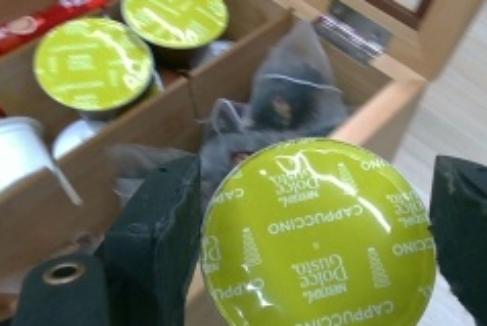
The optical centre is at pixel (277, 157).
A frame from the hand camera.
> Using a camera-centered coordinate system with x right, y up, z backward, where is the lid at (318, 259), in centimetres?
(0.7, -1.8, -8.0)
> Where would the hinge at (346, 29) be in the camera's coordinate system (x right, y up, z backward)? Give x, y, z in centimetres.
(3.5, 6.5, -22.8)
